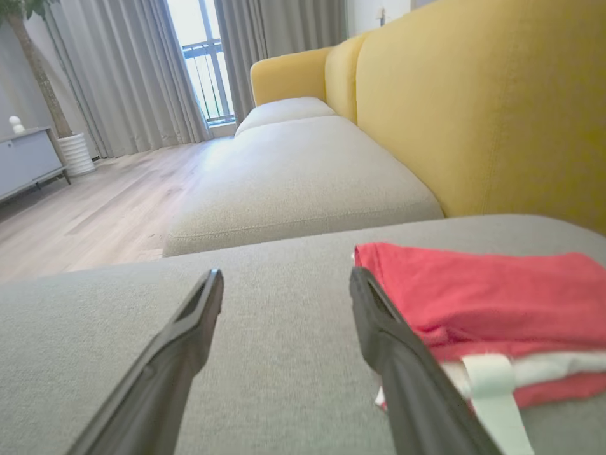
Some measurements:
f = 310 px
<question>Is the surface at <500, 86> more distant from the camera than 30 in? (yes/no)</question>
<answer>no</answer>
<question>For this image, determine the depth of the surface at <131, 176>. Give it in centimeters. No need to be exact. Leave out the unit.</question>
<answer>262</answer>
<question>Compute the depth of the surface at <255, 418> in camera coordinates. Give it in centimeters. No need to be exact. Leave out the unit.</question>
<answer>19</answer>
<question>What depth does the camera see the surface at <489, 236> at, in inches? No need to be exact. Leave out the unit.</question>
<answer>15</answer>
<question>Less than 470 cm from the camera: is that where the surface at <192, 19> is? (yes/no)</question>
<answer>yes</answer>
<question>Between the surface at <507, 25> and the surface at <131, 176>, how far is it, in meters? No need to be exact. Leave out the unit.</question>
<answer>2.78</answer>
